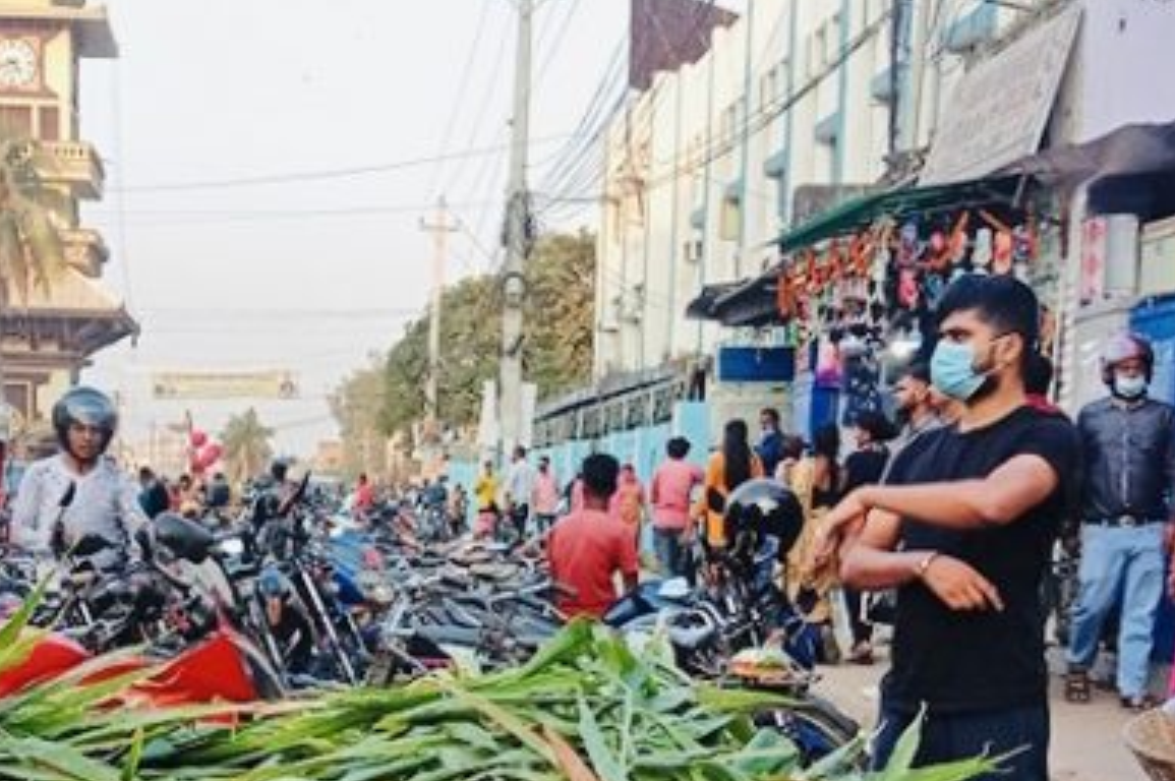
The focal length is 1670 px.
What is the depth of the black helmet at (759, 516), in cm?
676.8
